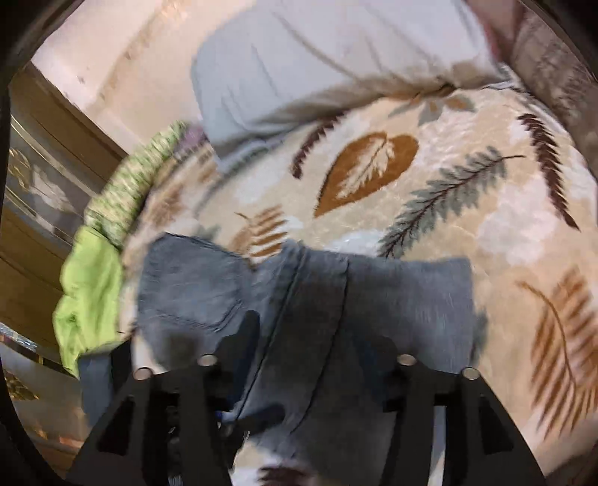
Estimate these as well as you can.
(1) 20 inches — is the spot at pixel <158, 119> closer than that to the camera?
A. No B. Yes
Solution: A
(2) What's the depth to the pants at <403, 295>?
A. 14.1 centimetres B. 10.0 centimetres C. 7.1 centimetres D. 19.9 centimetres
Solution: A
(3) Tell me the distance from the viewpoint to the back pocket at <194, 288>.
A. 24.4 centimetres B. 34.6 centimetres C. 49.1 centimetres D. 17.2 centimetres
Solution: A
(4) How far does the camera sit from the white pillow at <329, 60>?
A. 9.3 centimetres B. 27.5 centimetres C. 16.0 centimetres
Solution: B
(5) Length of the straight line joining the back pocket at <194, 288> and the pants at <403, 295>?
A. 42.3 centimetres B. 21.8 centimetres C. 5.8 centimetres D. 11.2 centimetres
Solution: B
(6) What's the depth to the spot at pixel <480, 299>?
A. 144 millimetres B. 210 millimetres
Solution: A
